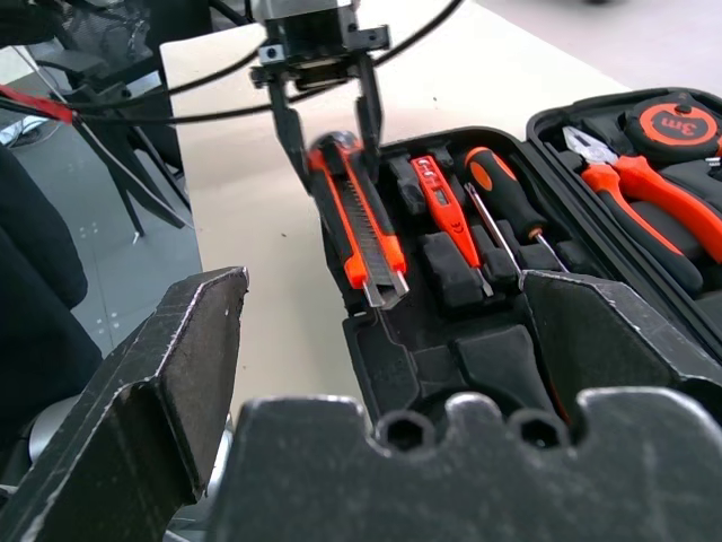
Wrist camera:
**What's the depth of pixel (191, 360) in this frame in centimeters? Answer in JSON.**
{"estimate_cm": 7}

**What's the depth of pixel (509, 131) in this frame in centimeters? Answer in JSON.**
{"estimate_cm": 36}

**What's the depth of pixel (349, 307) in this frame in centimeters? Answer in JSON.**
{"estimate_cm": 22}

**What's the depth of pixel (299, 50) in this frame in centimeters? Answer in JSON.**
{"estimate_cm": 24}

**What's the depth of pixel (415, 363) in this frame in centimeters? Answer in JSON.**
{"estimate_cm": 20}

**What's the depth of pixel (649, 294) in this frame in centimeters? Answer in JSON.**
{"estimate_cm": 21}

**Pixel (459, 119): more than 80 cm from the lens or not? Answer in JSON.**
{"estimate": false}

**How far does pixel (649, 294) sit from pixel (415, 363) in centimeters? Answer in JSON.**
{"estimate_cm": 11}

